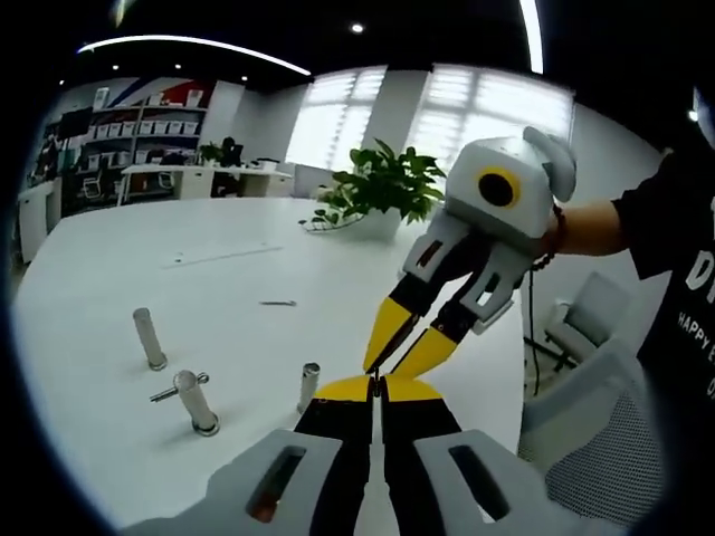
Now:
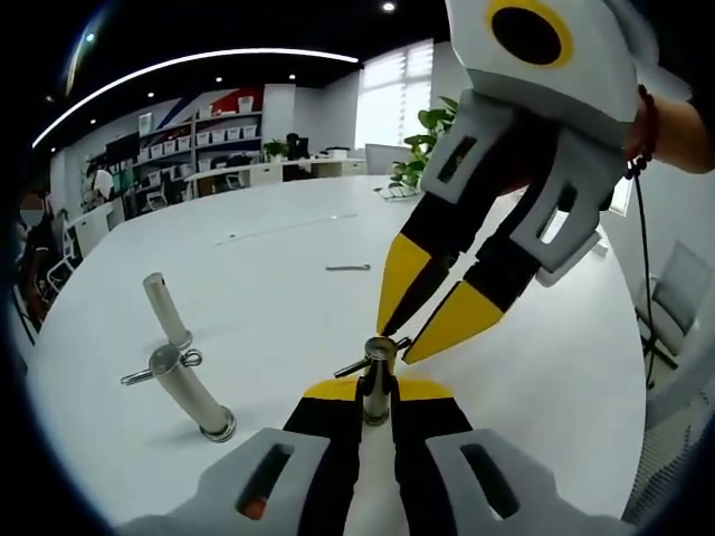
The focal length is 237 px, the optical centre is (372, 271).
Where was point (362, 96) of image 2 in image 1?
[304, 110]
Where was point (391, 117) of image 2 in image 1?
[326, 136]
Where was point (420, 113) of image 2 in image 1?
[353, 151]
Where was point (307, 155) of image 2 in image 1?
[239, 163]
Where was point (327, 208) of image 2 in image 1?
[258, 238]
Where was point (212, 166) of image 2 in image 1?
[148, 160]
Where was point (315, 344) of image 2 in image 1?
[262, 364]
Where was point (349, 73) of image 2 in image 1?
[297, 84]
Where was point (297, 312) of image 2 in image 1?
[245, 339]
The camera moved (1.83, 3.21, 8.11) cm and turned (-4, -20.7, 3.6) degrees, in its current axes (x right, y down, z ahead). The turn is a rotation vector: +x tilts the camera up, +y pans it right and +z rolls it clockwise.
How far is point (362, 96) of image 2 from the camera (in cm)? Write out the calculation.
Match in image 1: (304, 110)
Lens distortion: too large to triangulate
Depth by eye ≈ 347.2 cm
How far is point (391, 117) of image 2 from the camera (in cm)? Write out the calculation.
Match in image 1: (326, 136)
Lens distortion: too large to triangulate
Depth by eye ≈ 311.2 cm
